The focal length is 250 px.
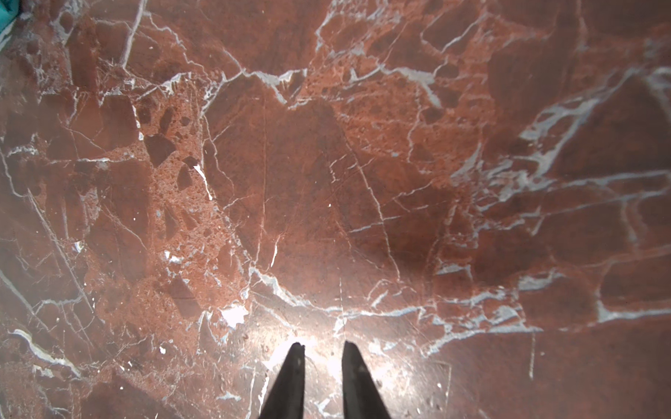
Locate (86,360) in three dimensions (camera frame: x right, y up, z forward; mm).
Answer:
(-232, -131, 215)

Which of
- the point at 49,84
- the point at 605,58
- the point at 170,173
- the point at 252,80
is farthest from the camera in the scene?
the point at 49,84

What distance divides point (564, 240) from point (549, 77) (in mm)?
69

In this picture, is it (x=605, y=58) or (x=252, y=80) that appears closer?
(x=605, y=58)

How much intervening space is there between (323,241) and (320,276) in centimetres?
2.0

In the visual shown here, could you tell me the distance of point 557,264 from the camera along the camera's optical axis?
0.119 meters

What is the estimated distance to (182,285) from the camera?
0.590ft

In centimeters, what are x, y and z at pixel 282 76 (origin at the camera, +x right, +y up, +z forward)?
(-3.4, 7.8, 15.2)

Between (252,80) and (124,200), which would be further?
(124,200)

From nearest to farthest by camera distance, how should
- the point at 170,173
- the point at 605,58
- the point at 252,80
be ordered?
the point at 605,58 < the point at 252,80 < the point at 170,173

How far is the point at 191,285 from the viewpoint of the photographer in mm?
178

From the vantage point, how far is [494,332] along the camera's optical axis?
127 mm

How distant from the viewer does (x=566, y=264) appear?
0.119m

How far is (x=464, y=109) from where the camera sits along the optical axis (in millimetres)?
127

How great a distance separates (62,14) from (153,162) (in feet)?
0.544

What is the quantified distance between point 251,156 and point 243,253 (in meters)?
0.061

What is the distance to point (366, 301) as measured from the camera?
0.471 ft

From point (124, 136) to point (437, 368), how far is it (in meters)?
0.269

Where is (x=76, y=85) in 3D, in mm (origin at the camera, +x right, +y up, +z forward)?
(-228, 102, 205)

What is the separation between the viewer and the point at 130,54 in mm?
186

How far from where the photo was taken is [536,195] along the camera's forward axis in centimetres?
12.1

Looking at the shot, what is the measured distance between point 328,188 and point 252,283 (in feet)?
0.261

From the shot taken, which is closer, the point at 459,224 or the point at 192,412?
the point at 459,224
